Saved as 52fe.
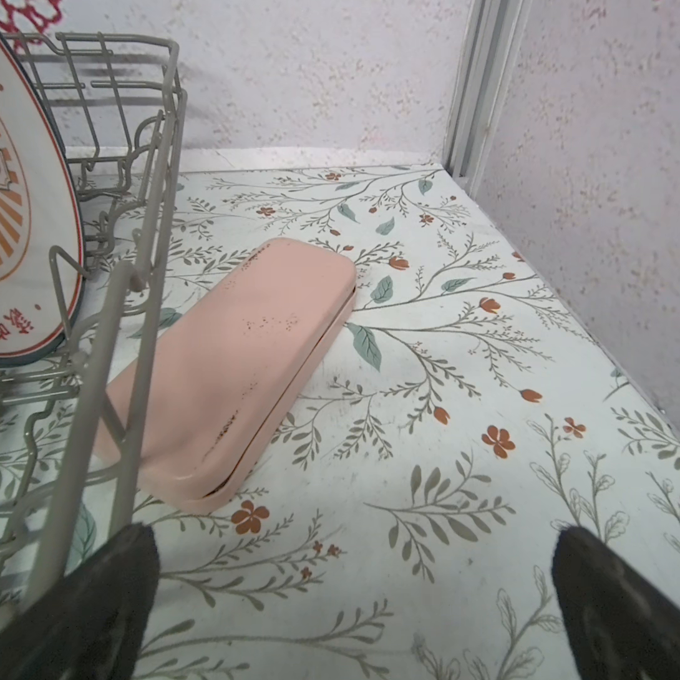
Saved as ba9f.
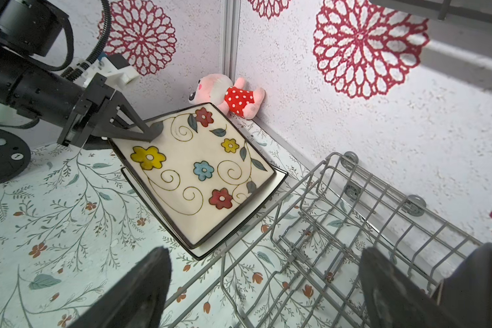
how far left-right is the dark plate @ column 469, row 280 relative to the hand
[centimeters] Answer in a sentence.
For the fingers to line up with the dark plate @ column 469, row 280, the hand should shift 14.6 centimeters right.

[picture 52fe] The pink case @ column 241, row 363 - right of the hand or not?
No

